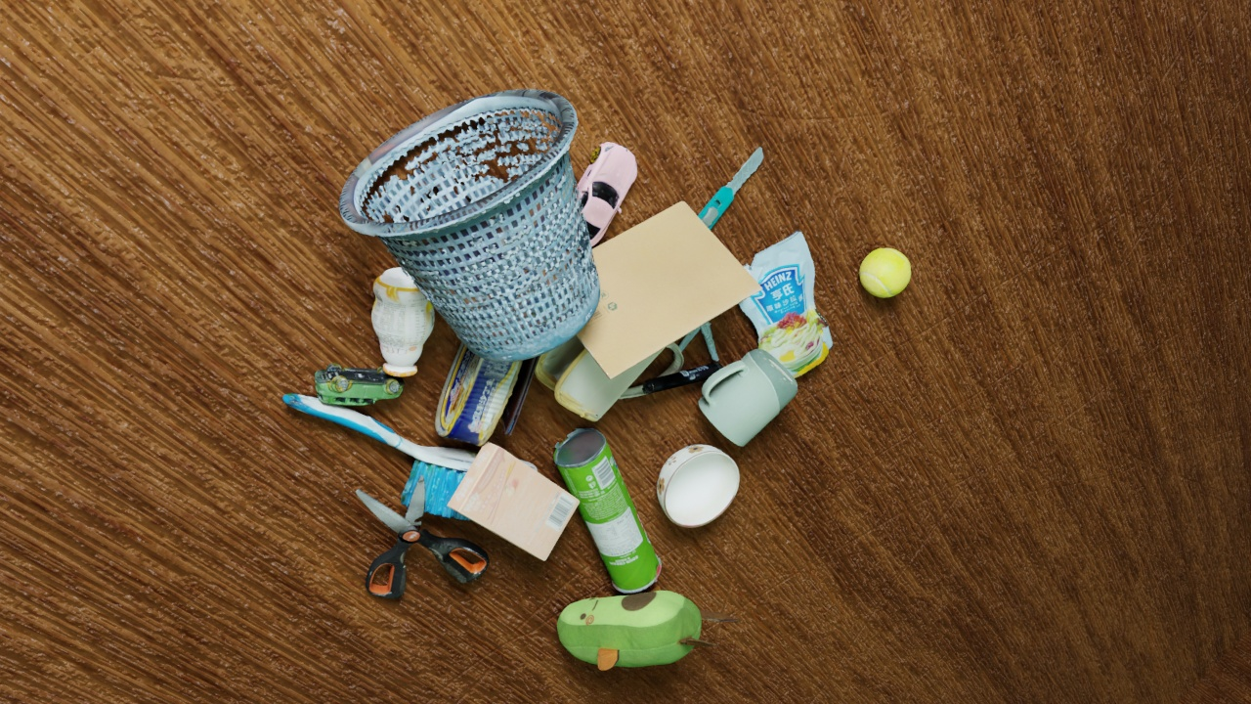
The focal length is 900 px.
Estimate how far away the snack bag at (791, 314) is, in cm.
115.9
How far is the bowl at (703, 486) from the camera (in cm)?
118.9
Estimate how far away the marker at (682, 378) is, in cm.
111.8
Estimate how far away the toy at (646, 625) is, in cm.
117.6
